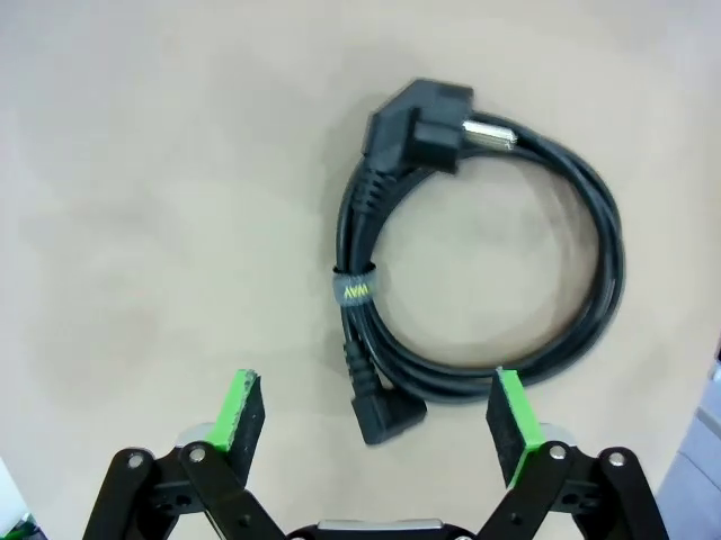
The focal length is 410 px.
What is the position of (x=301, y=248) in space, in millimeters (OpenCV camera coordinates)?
(-28, -16, 189)

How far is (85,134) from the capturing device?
16.9 cm

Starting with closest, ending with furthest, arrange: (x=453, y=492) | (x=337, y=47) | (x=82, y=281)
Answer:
(x=337, y=47) → (x=82, y=281) → (x=453, y=492)

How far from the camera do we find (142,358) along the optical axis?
8.10 inches

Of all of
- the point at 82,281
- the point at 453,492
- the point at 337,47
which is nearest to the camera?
the point at 337,47

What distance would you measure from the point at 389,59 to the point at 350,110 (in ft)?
0.098

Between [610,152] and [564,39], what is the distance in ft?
0.204

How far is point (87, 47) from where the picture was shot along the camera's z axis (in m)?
0.154

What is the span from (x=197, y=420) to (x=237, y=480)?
156 millimetres

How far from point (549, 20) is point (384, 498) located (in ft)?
0.955

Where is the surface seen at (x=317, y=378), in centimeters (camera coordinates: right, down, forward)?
(-2.3, 5.1, 21.0)

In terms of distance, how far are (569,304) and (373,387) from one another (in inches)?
4.47

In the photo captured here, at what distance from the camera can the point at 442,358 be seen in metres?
0.207

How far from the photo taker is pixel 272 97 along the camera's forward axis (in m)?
0.168

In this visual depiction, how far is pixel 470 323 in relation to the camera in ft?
0.661

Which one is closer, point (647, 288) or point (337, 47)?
point (337, 47)

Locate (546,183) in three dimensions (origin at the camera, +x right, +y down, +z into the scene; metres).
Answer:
(0.090, -0.048, 0.181)

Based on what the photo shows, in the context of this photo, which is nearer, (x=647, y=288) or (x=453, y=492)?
(x=647, y=288)

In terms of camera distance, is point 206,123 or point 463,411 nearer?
point 206,123

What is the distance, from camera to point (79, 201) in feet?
0.587

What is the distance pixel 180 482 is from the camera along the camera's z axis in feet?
0.283

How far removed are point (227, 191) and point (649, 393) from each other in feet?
0.937

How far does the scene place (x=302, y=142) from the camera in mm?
175
